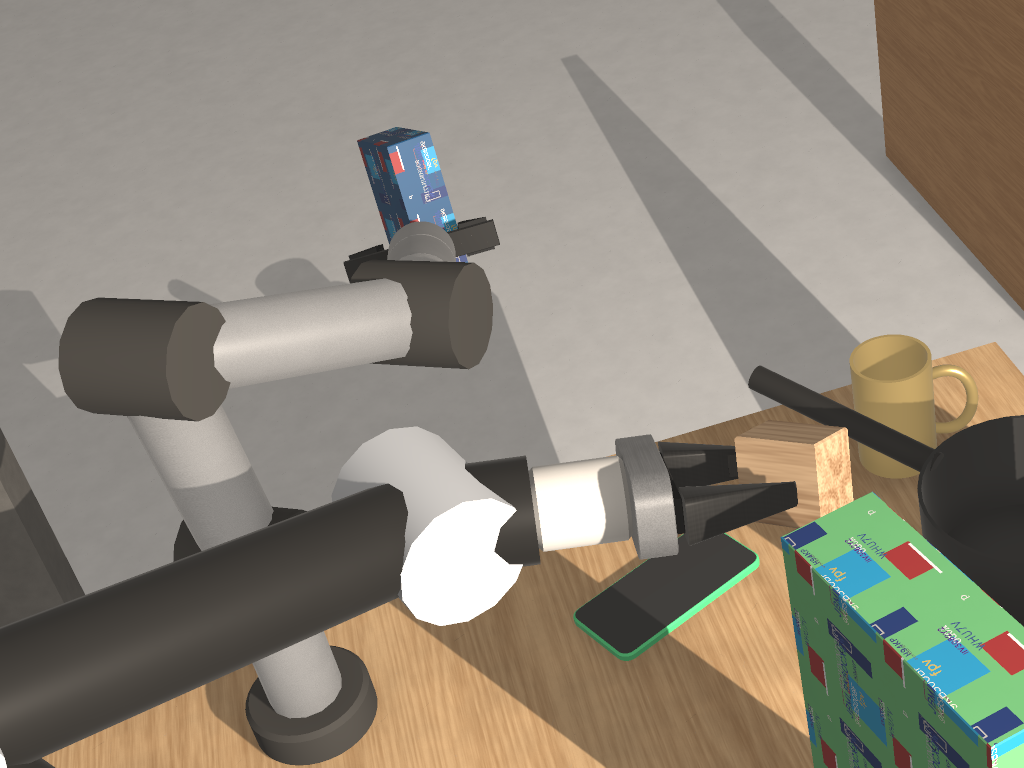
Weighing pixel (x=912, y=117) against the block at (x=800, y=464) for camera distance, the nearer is the block at (x=800, y=464).
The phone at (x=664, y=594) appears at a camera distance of 1.33 m.
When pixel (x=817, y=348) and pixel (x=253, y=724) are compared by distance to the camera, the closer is pixel (x=253, y=724).
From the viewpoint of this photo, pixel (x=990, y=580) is 1.18 m away.
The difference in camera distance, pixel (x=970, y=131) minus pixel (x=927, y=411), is 1.34 m.
